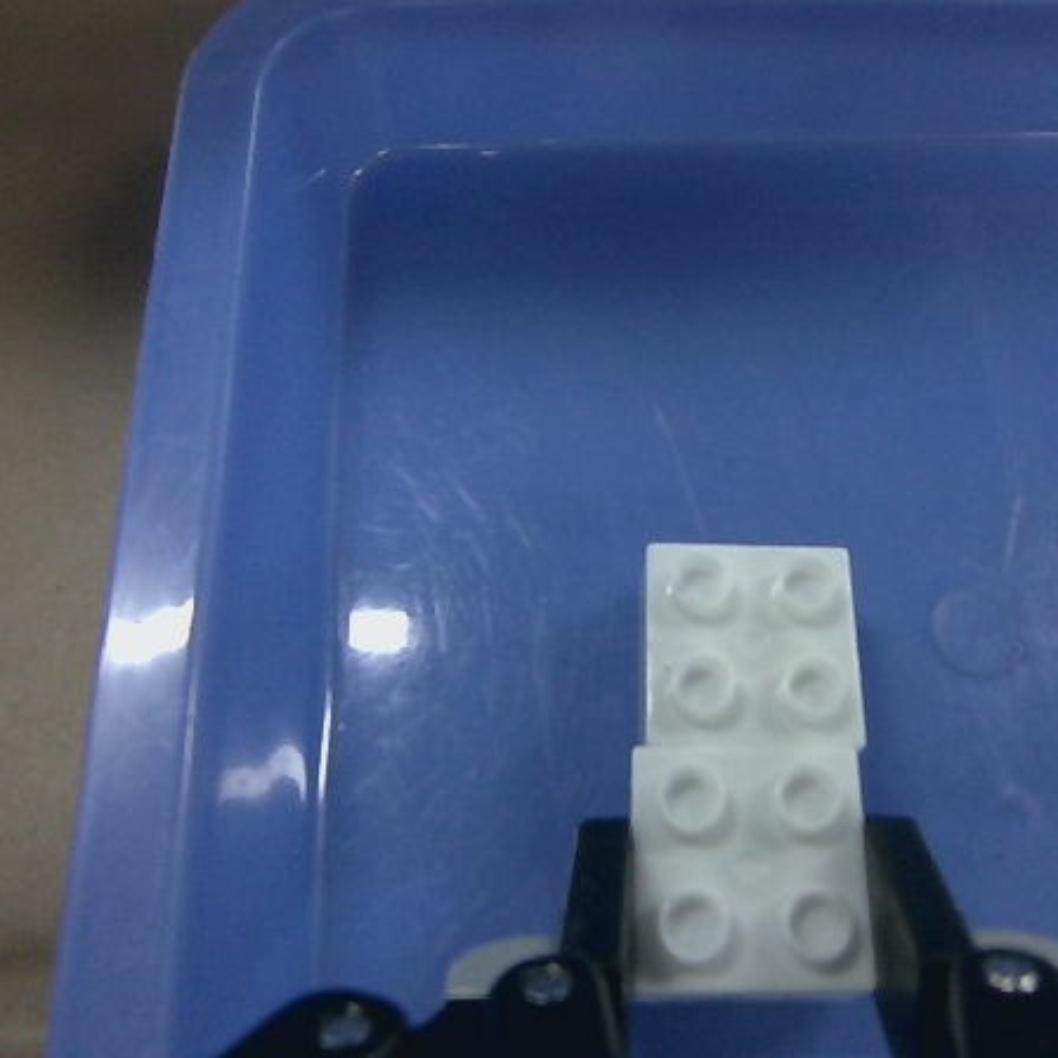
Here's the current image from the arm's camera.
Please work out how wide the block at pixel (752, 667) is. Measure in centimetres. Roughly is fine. 3 cm.
